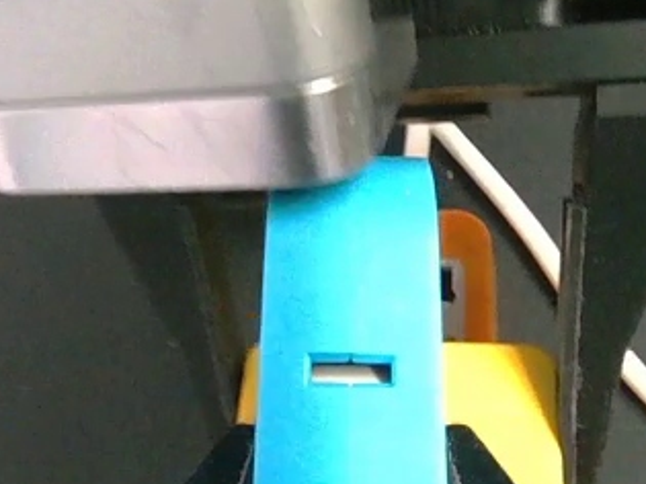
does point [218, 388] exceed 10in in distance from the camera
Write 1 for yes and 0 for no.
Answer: 0
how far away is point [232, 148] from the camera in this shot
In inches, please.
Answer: 2.8
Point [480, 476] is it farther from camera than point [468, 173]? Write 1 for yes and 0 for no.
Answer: 0
